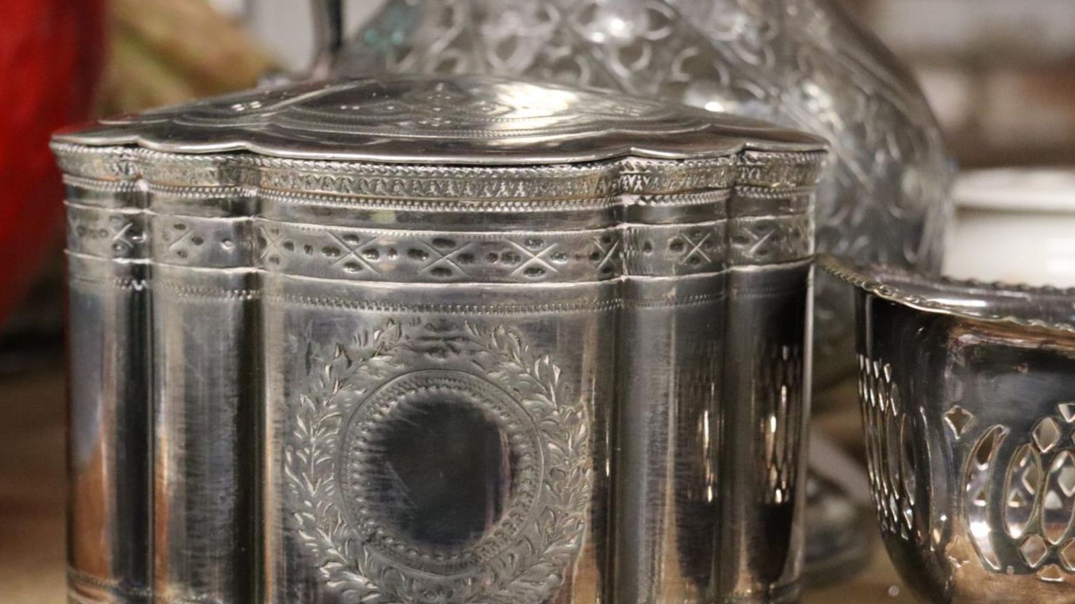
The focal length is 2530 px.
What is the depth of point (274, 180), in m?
0.401
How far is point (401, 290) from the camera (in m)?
0.397
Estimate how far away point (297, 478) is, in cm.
40.7
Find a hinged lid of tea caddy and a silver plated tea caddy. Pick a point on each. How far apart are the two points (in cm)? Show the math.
Hinged lid of tea caddy: pixel (439, 123), depth ≈ 40.4 cm
Silver plated tea caddy: pixel (436, 423), depth ≈ 40.0 cm
Gap across the image ≈ 4.8 cm
Depth gap = 40.4 - 40.0 = 0.4 cm
Total distance = √(gap across the image² + depth gap²) = √(4.8² + 0.4²) = 4.8 cm
